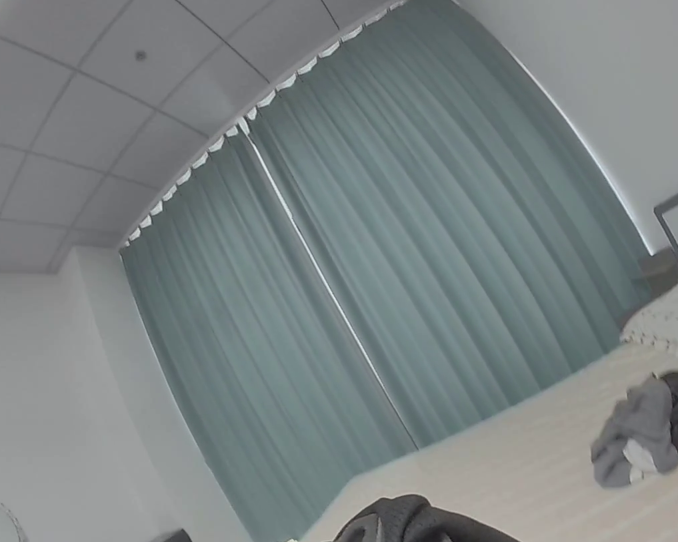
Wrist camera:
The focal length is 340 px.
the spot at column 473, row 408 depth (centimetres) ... 170.4
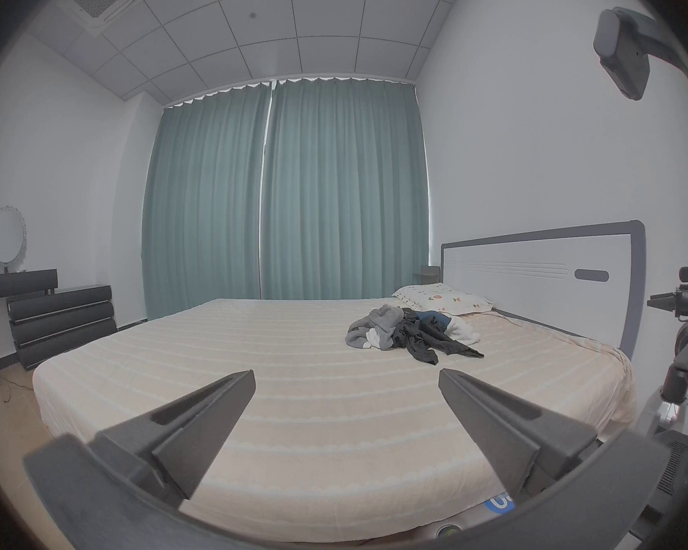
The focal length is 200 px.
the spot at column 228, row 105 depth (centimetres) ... 172.4
